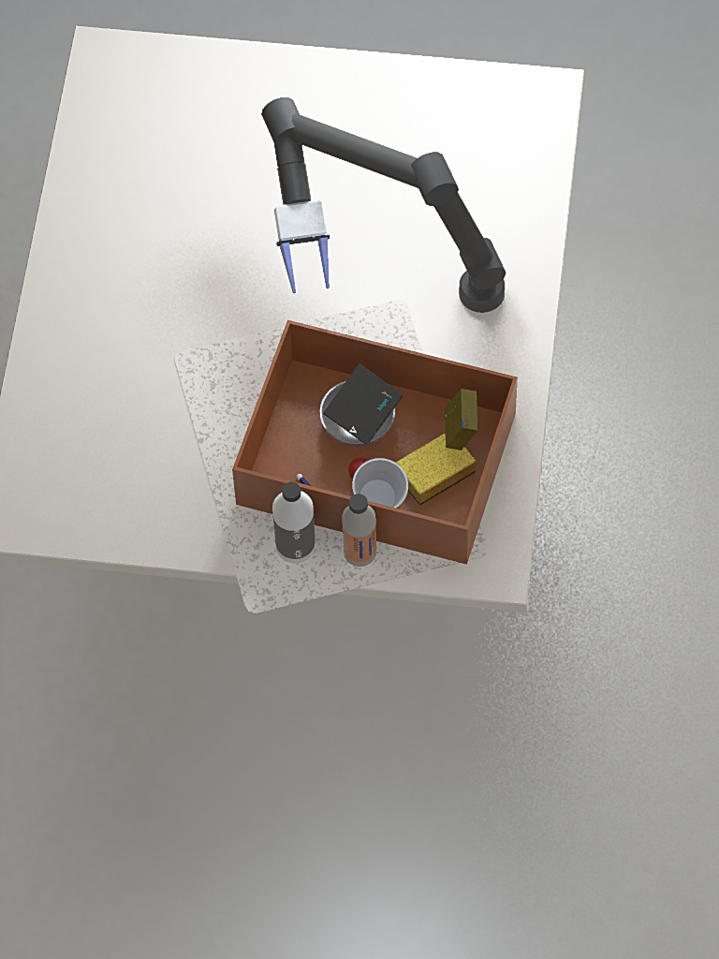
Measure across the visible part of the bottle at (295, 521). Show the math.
True span ≈ 6.4 cm
Edge pixels: (273, 523), (312, 521)
Span in the image = √((312 - 273)² + (523 - 521)²) = 39 px
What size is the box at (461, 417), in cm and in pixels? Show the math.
True span ≈ 10.3 cm
Edge pixels: (461, 389), (461, 449)
Span in the image = 449 - 389 = 60 px
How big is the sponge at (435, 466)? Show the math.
True span ≈ 11.4 cm
Edge pixels: (408, 483), (465, 449)
Span in the image = √((465 - 408)² + (483 - 449)²) = 66 px
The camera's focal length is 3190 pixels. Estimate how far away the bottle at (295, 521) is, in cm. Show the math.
Distance from the camera = focal length · true span / span in the image = 3190 · 6.4 / 39 = 523.5 cm
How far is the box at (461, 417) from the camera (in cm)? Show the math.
Distance from the camera = focal length · true span / span in the image = 3190 · 10.3 / 60 = 547.6 cm
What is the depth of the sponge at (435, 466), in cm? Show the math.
Distance from the camera = focal length · true span / span in the image = 3190 · 11.4 / 66 = 551.0 cm
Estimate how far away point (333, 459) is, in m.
5.354
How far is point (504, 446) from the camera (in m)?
5.348
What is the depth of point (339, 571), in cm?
525.3
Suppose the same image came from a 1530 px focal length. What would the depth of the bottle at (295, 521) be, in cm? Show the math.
Distance from the camera = focal length · true span / span in the image = 1530 · 6.4 / 39 = 251.1 cm
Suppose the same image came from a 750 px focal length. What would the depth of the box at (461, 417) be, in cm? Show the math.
Distance from the camera = focal length · true span / span in the image = 750 · 10.3 / 60 = 128.8 cm
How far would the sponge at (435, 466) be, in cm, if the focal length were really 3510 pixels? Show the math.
Distance from the camera = focal length · true span / span in the image = 3510 · 11.4 / 66 = 606.3 cm
